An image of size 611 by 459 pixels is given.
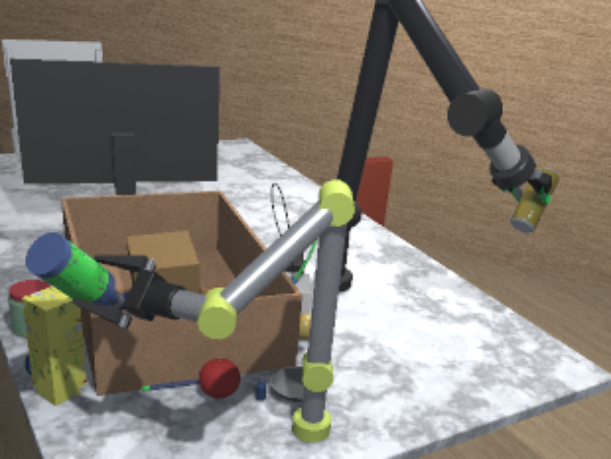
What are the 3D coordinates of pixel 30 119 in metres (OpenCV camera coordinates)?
(-0.694, -0.274, 1.828)

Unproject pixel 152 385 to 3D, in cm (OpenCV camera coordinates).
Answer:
(-29.3, 29.9, 132.6)

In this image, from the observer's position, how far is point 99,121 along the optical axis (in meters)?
1.881

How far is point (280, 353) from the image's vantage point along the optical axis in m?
1.416

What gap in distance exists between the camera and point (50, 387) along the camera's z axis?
1.249 metres

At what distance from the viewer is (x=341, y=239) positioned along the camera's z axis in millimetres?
1087

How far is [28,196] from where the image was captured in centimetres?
219.2

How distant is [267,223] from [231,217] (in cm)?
38.0

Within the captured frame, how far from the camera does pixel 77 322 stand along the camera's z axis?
1.247 metres

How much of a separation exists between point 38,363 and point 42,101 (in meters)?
0.818

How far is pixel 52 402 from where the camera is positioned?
1262mm

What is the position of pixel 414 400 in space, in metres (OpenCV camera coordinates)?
(0.218, 0.342, 1.362)

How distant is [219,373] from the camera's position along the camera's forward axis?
4.213 ft

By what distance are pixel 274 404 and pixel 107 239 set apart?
738 mm

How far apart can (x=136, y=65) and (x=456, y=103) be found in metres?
0.937

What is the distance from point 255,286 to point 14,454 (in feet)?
4.492

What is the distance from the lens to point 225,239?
184.8 centimetres
